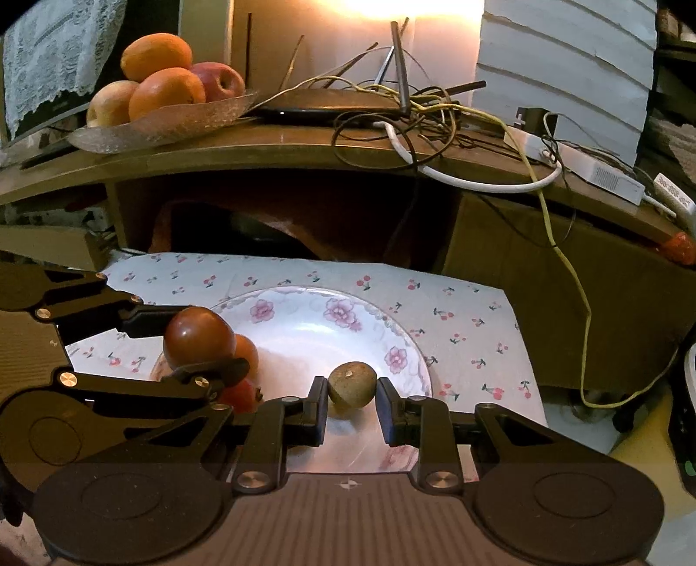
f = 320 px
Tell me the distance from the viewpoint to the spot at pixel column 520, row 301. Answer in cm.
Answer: 31cm.
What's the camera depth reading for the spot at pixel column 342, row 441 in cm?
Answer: 18cm.
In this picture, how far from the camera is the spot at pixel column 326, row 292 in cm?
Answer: 24cm.
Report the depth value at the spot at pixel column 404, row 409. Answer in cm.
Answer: 10cm.
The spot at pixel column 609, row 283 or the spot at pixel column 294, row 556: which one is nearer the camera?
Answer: The spot at pixel column 294, row 556.
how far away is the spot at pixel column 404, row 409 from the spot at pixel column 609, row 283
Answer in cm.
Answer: 32cm.
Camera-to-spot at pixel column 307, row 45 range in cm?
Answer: 47cm.
